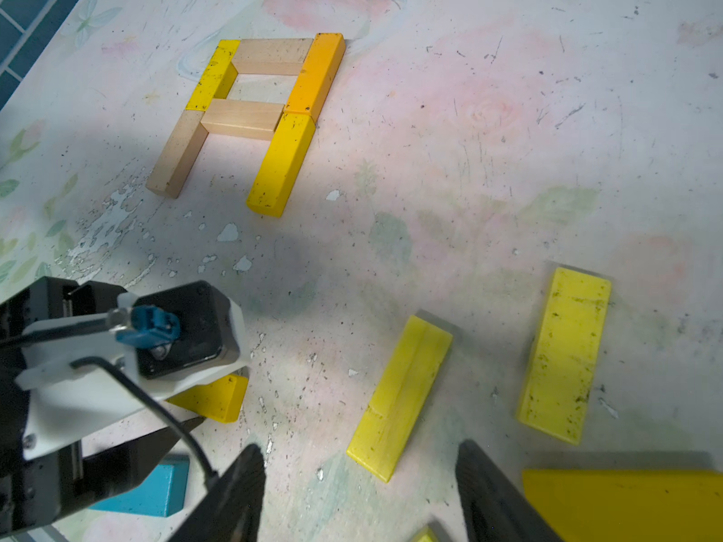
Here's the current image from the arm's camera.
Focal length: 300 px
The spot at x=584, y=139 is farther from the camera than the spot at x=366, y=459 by 2 in.
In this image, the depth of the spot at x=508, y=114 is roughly 10 in.
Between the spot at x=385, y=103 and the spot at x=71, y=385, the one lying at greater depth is the spot at x=385, y=103.
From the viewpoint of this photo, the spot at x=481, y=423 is 7 in away.
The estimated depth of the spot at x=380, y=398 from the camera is 7 in.
